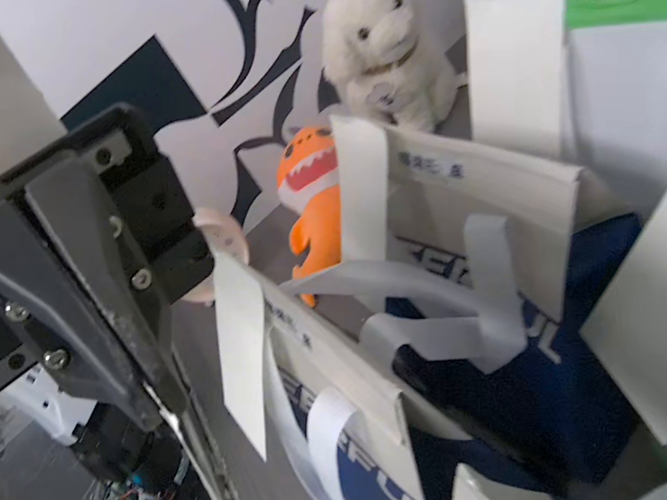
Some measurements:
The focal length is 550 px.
**Question:** Point (x=438, y=91) or point (x=416, y=168), farther from camera? Tell me briefly.
**Answer:** Checking point (x=438, y=91) against point (x=416, y=168), the farther from the camera turns out to be point (x=438, y=91).

**Question:** What is the direct line distance between point (x=49, y=319) and point (x=416, y=168) in centimeters? Tell me briefly.
**Answer:** Taking depth into account, point (x=49, y=319) and point (x=416, y=168) are 29.3 centimeters apart.

**Question:** Checking: how far is point (x=412, y=18) from point (x=438, y=91) in centimeters? Tell me briefly.
**Answer:** The vector from point (x=412, y=18) to point (x=438, y=91) has a length of 11.8 centimeters.

**Question:** Guess how far point (x=49, y=319) is from the lens. [centimeters] Tell me briefly.
**Answer:** From the lens, point (x=49, y=319) is about 13.3 centimeters away.

